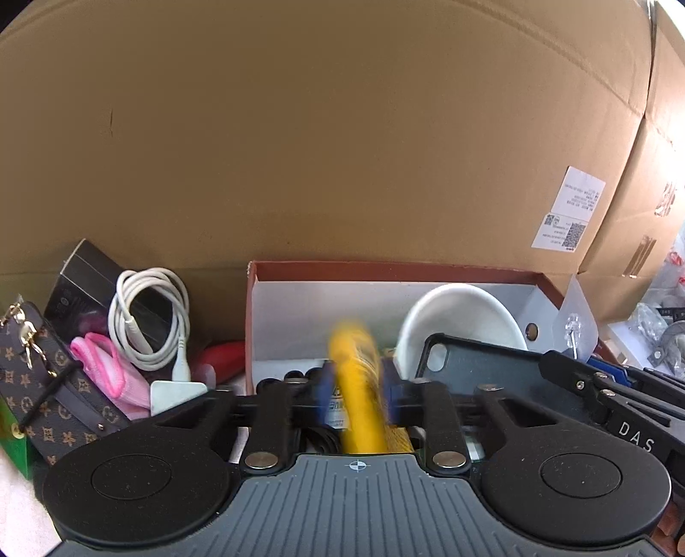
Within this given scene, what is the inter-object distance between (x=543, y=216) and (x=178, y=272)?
31.5cm

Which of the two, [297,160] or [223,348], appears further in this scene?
[223,348]

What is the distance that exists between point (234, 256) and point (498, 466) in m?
0.212

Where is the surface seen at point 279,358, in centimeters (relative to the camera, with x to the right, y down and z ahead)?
(-6.8, 6.0, 27.6)

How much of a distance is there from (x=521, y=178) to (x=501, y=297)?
12.4cm

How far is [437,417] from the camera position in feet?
0.255

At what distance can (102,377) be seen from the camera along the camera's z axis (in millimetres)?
162

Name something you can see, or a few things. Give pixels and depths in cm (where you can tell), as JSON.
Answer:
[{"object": "yellow tube", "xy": [358, 386]}, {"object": "red-rimmed box", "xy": [385, 270], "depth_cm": 25.0}, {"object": "black box", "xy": [81, 279], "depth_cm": 16.1}, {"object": "coiled white cable", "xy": [150, 317]}, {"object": "black phone case", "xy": [480, 364], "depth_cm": 16.9}, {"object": "large cardboard wall", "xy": [343, 129], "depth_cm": 17.9}]

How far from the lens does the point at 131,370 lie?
181 mm

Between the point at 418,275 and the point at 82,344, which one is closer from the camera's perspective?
the point at 82,344

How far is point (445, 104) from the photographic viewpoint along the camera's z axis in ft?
0.583

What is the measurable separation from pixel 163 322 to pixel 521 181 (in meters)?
0.306

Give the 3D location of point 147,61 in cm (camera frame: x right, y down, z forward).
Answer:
(-12.1, -13.4, 11.9)

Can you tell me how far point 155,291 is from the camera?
0.678ft

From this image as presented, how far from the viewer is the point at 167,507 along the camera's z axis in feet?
0.134

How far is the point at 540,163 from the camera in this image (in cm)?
21.7

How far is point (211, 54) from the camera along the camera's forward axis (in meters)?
0.130

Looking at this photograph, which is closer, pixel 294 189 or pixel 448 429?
pixel 448 429
